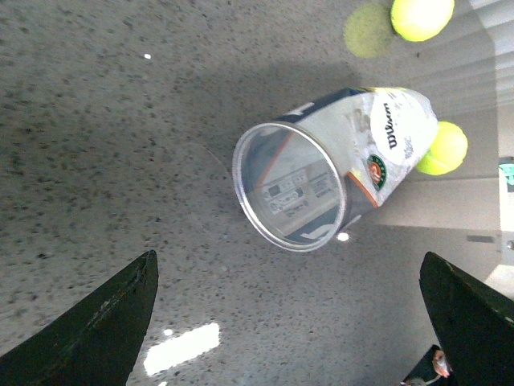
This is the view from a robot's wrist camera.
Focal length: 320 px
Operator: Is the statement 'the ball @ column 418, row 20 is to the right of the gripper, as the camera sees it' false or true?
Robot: true
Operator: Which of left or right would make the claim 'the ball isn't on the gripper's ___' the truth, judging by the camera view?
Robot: left
